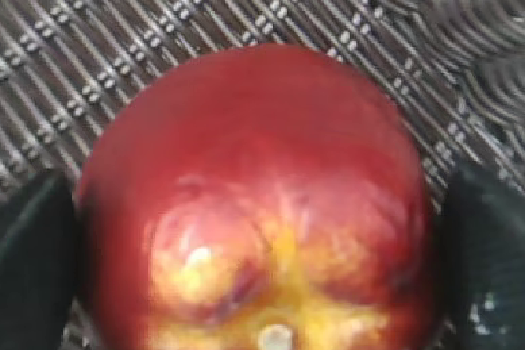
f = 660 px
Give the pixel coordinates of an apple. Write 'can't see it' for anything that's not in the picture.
(258, 249)
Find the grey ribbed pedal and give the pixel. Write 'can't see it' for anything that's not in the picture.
can't see it
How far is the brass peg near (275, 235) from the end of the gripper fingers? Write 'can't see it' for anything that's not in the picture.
can't see it
